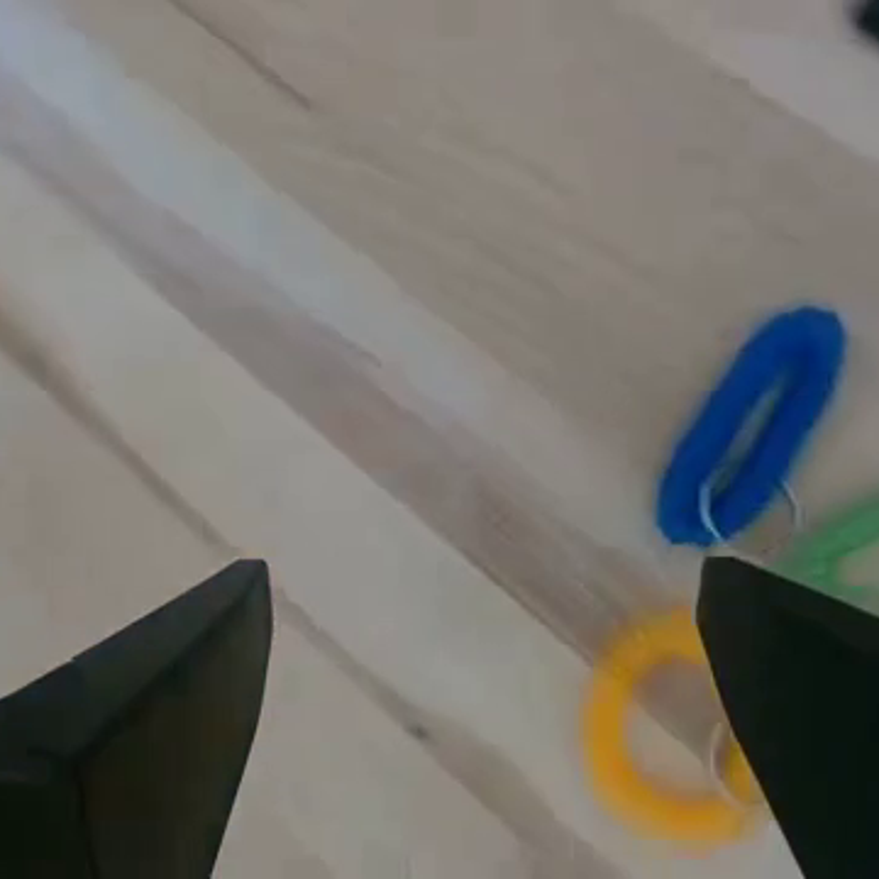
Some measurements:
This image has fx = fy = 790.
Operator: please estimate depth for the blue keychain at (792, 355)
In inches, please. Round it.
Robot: 7 inches, roughly.
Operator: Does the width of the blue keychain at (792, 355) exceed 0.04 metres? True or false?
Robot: False.
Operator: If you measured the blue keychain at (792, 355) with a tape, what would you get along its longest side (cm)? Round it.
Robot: About 7 centimetres, I think.
